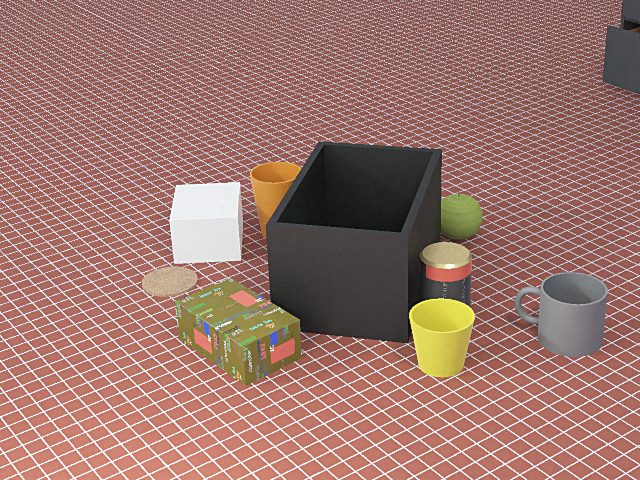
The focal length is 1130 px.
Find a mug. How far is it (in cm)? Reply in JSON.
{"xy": [566, 319], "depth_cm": 153.3}
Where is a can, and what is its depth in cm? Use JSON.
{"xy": [445, 272], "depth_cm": 157.6}
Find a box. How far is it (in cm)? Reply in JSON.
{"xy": [207, 223], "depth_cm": 180.0}
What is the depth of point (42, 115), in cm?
243.9
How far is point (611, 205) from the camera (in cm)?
196.1
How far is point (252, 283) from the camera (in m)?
1.768
